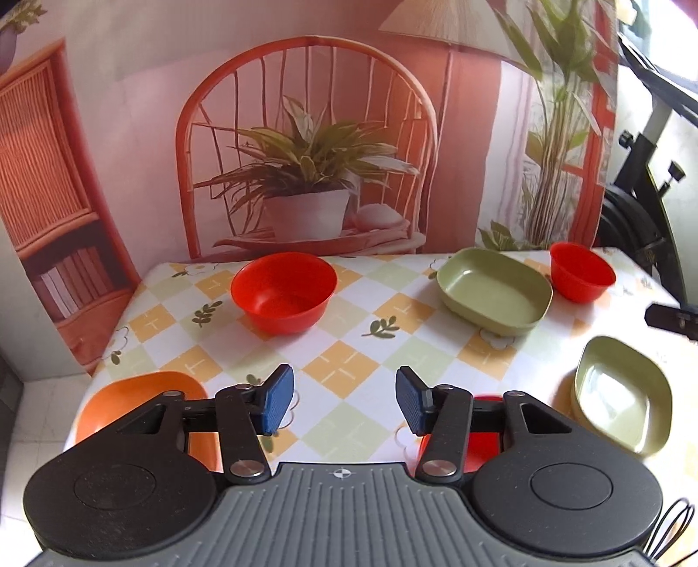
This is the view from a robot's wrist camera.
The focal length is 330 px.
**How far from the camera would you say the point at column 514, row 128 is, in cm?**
About 48.5 cm

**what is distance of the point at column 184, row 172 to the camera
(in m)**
About 0.413 m

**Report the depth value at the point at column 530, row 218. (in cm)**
About 61.7 cm

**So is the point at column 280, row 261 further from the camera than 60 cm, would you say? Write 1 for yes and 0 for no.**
0

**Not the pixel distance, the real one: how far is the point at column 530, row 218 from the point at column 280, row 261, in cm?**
About 55.3 cm

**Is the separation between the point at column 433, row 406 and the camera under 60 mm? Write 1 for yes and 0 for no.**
0

